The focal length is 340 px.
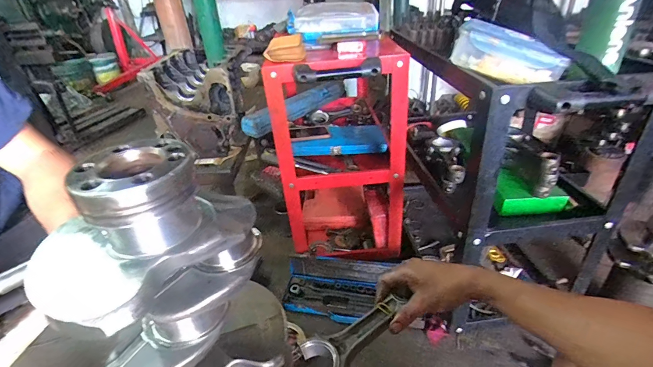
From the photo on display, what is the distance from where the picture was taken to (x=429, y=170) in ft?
3.091

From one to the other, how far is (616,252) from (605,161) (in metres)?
0.504

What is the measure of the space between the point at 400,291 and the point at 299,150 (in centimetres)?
65.8

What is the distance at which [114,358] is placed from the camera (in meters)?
0.293

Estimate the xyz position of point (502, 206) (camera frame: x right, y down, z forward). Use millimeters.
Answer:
(423, 56, 806)

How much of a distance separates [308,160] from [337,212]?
38.9 centimetres

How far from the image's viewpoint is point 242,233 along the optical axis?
10.50 inches

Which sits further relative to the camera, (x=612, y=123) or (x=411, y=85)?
(x=411, y=85)

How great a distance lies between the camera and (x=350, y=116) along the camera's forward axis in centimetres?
134.1

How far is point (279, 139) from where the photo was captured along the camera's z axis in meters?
0.885

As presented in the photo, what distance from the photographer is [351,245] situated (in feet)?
3.938

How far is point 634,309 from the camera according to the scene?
0.337 meters

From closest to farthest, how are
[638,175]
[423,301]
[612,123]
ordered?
[423,301]
[638,175]
[612,123]

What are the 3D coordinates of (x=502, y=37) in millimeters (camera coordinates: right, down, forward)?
(308, -256, 589)

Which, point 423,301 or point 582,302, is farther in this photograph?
point 423,301

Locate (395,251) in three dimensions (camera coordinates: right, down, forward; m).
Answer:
(0.225, 0.222, 1.101)

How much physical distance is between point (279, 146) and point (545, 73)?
0.600m

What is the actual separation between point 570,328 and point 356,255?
770 mm

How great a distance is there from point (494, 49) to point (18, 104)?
0.803m

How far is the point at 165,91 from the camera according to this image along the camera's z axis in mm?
1134

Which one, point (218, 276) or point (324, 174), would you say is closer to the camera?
point (218, 276)

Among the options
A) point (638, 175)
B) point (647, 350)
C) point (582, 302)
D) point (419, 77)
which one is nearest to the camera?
point (647, 350)

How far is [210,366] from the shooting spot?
0.328 m
